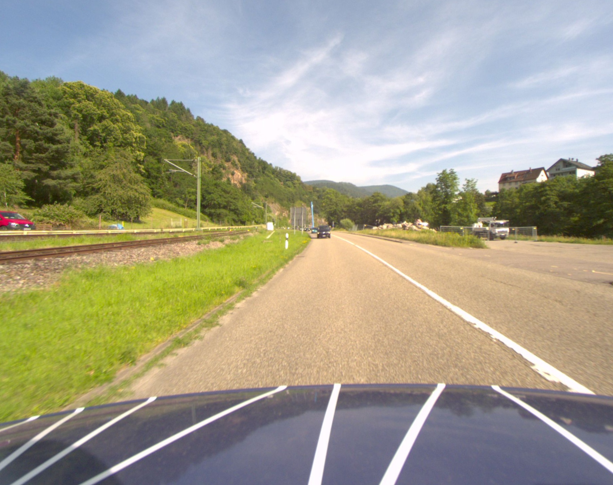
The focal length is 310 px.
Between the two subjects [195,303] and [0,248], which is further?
[0,248]

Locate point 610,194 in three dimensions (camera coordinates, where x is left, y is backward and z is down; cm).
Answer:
(-7479, -6741, -1158)

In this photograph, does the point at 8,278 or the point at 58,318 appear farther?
the point at 8,278

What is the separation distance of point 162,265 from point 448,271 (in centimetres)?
999

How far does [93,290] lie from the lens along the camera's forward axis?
25.3 feet

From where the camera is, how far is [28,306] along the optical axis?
629 centimetres

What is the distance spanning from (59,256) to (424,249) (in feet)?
63.1

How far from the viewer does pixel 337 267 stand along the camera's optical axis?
1272cm

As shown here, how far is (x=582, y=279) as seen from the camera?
25.7 ft

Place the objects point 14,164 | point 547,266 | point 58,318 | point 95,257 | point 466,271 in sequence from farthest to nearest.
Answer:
point 14,164 > point 547,266 > point 95,257 > point 466,271 > point 58,318

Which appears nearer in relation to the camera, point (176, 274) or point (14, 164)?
point (176, 274)

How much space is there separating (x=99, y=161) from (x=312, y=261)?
63036 millimetres

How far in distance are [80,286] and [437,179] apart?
71543 mm

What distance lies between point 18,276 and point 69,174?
49.1 meters

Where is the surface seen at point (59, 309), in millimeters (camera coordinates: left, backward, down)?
(4561, -6385, 1255)

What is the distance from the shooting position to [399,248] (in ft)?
72.2

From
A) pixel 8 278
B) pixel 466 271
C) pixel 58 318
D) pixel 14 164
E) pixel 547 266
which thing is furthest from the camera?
pixel 14 164

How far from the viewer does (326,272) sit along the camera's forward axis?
38.0ft

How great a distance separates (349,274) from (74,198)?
6249 centimetres

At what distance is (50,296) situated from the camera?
6.85 meters

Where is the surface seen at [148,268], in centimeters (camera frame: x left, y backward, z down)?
(500, -1059, 82)

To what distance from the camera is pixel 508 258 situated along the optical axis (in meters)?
15.1

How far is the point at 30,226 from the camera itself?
2810 cm
